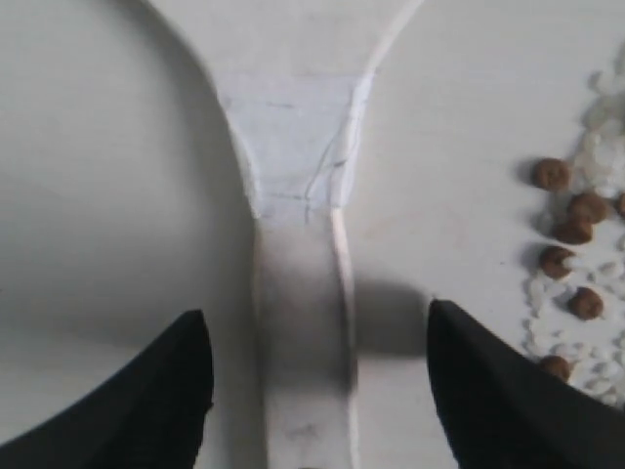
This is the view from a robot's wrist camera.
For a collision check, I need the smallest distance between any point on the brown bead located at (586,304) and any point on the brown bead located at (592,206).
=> roughly 1.7 cm
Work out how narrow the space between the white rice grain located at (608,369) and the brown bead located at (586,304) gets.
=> roughly 1.5 cm
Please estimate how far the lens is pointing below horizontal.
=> roughly 72°
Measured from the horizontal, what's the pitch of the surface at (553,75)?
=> roughly 0°
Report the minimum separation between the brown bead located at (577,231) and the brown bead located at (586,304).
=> roughly 1.2 cm
